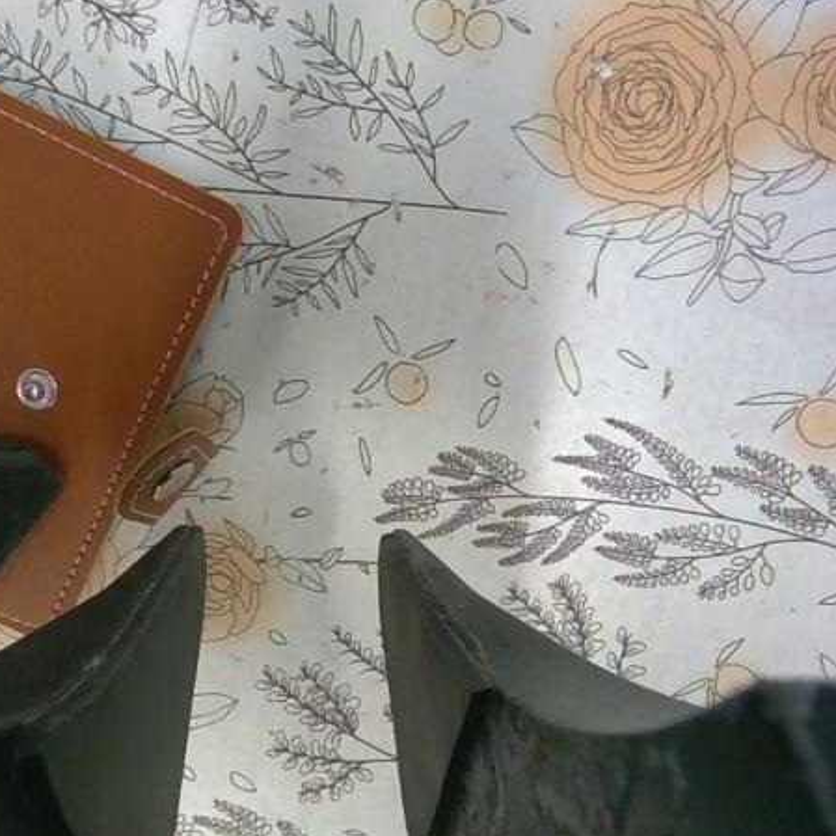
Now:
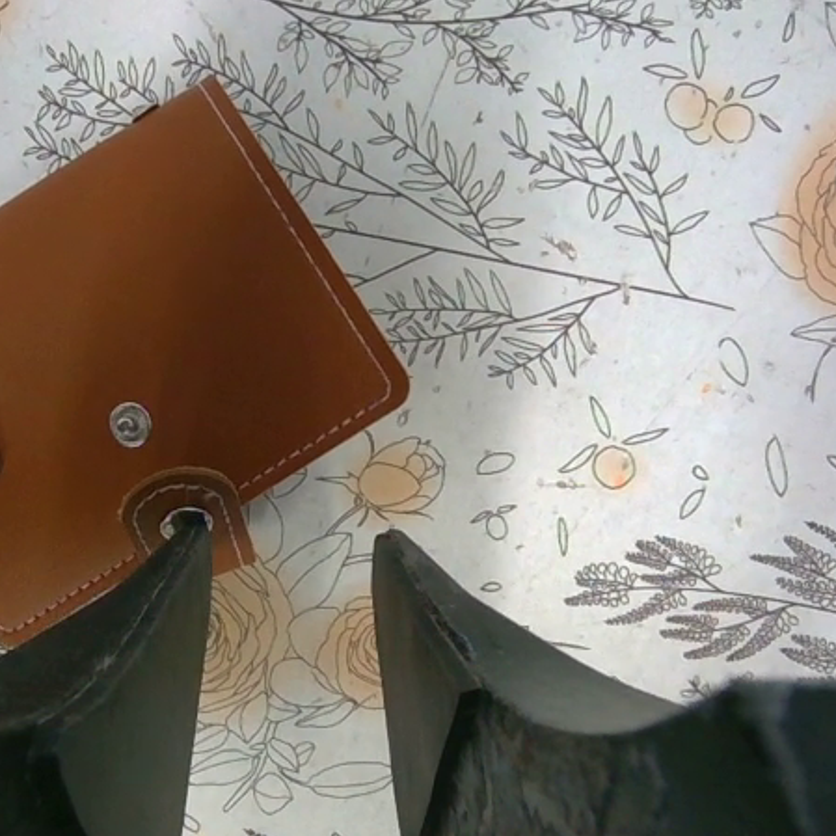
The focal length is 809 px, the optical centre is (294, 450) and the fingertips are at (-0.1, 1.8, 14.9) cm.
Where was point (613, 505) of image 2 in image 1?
[410, 420]
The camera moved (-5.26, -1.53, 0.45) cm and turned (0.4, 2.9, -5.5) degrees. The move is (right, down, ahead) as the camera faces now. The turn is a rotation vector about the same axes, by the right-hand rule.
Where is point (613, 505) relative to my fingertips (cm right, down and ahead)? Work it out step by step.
Same point in image 1: (410, 420)
Lens distortion: small
Without the rotation = (410, 420) rotated by (-0.4, -2.9, 5.5) degrees = (371, 435)
Parallax in x = 371 - 613 = -242 px
Pixels from centre = 371 - 294 = 77 px
Depth = (focal length * move right - pixels from centre * move ahead) / parallax = (809 * (-5.26) - 77 * 0.45) / (-242) = (-4255.34 - 34.65) / (-242) = -4289.99 / (-242) = 17.7 cm
Right of the camera = (x - centre x) * depth / focal length = (613 - 294) * 17.7 / 809 = 7.0 cm
Down from the camera = (y - centre y) * depth / focal length = (505 - 450) * 17.7 / 809 = 1.2 cm
From the fingertips = (right, down, depth) - fingertips = (7.0, 1.2, 17.7) - (-0.1, 1.8, 14.9) = (7.1, -0.6, 2.8) cm
If I closed now, would that point be between the fingertips? no
